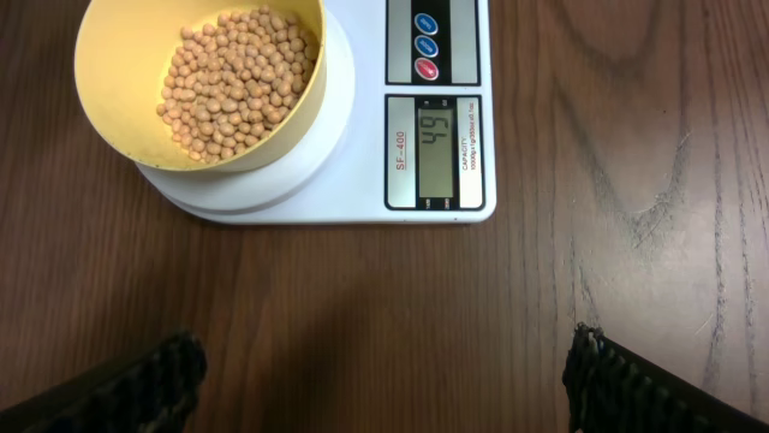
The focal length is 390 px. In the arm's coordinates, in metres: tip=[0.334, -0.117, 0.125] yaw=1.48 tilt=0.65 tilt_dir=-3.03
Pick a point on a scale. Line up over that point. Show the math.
Scale: at (388, 164)
Where the gripper would land: (419, 318)
Gap right in the image: about -0.015 m
Gap up in the image: about 0.083 m
Image right, in the arm's axes = (cos(yaw), sin(yaw)) = (cos(1.48), sin(1.48)) = (0.091, 0.996)
Image up, in the arm's axes = (-sin(yaw), cos(yaw)) = (-0.996, 0.091)
Move = gap right * image right + gap up * image up = -0.015 * (0.091, 0.996) + 0.083 * (-0.996, 0.091) = (-0.084, -0.007) m
Target = tip + move = (0.334, -0.117) + (-0.084, -0.007) = (0.250, -0.124) m
Length of the move = sqrt((-0.084)^2 + (-0.007)^2) = 0.084 m
Lined up already (within 0.02 m)? 0.084 >= 0.02, so no
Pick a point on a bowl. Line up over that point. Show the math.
Bowl: at (129, 40)
Where the gripper would land: (419, 318)
Gap right in the image: about -0.140 m
Gap up in the image: about 0.138 m
Image right, in the arm's axes = (cos(yaw), sin(yaw)) = (cos(1.48), sin(1.48)) = (0.091, 0.996)
Image up, in the arm's axes = (-sin(yaw), cos(yaw)) = (-0.996, 0.091)
Move = gap right * image right + gap up * image up = -0.140 * (0.091, 0.996) + 0.138 * (-0.996, 0.091) = (-0.150, -0.127) m
Target = tip + move = (0.334, -0.117) + (-0.150, -0.127) = (0.184, -0.244) m
Length of the move = sqrt((-0.150)^2 + (-0.127)^2) = 0.197 m
Lined up already (within 0.02 m)? 0.197 >= 0.02, so no
